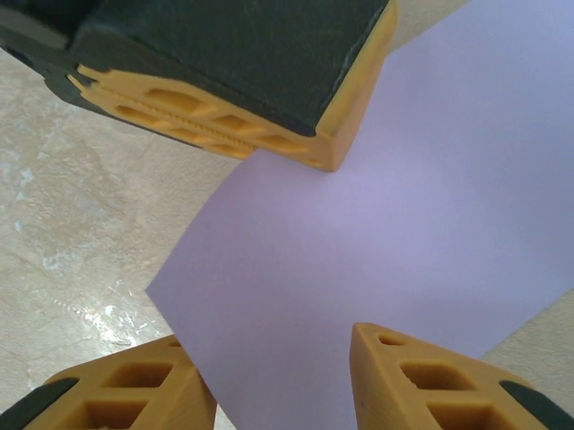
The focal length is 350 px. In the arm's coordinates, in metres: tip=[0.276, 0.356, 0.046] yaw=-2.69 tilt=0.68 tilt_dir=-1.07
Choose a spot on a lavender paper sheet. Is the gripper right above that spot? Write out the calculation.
Lavender paper sheet: at (437, 239)
Spot straight below the gripper: (291, 328)
Error right in the picture: about 0.050 m
Error up in the picture: about 0.030 m
Picture right, in the arm's axes = (cos(yaw), sin(yaw)) = (cos(-2.69), sin(-2.69)) = (-0.900, -0.436)
Picture up, in the arm's axes = (-sin(yaw), cos(yaw)) = (0.436, -0.900)
Move = error right * picture right + error up * picture up = 0.050 * (-0.900, -0.436) + 0.030 * (0.436, -0.900) = (-0.032, -0.049) m
New position = tip + move = (0.276, 0.356) + (-0.032, -0.049) = (0.244, 0.307) m
Length of the move = sqrt((-0.032)^2 + (-0.049)^2) = 0.059 m
Lined up (within 0.02 m)? 0.059 >= 0.02, so no
